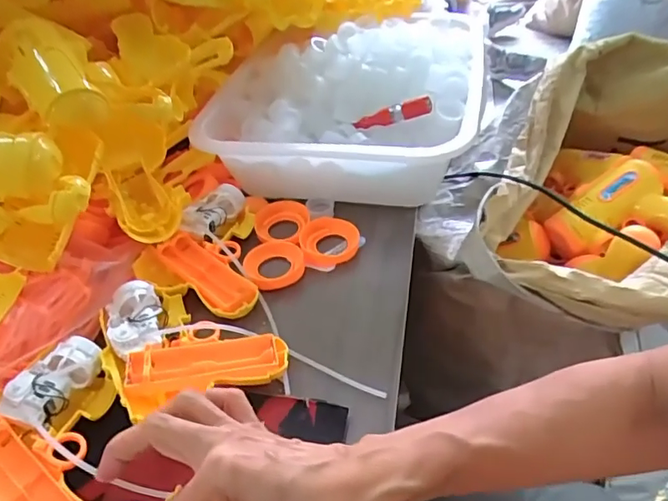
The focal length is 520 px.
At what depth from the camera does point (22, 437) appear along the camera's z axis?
348mm

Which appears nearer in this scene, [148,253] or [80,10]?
[148,253]

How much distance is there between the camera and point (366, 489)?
271 millimetres

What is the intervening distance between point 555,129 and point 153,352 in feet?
1.899

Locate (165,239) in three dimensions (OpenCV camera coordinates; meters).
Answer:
(-0.156, -0.011, 0.478)

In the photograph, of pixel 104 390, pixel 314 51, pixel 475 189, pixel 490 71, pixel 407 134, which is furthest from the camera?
pixel 490 71

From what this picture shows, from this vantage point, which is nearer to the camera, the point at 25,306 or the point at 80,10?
the point at 25,306

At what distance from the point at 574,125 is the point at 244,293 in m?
0.584

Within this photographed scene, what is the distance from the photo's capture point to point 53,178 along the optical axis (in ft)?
1.353

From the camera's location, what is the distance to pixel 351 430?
0.373 metres

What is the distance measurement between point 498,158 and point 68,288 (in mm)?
543

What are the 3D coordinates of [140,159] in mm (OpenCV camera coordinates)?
(-189, -89, 500)

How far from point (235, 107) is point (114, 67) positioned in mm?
129

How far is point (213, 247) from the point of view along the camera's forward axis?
0.485 m

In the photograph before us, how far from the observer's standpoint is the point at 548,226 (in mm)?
651

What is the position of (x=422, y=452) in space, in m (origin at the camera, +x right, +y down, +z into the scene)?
(0.049, 0.111, 0.286)

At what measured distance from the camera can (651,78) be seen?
0.738 metres

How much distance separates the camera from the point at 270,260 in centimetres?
50.4

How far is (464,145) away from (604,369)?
0.763 feet

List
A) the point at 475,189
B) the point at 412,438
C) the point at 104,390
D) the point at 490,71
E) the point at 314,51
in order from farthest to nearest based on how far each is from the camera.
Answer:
the point at 490,71 > the point at 475,189 > the point at 314,51 > the point at 104,390 > the point at 412,438

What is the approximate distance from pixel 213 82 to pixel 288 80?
0.317 ft

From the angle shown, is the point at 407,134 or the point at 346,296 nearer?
the point at 346,296

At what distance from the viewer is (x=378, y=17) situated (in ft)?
2.118
